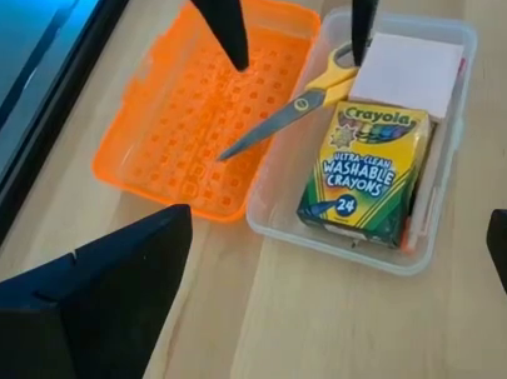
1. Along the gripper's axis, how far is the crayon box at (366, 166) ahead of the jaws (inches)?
6.8 inches
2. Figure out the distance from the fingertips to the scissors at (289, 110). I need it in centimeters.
21.5 centimeters
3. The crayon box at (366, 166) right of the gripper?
yes
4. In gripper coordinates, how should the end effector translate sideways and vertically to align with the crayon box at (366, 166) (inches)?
1.3 inches right, then 1.9 inches down
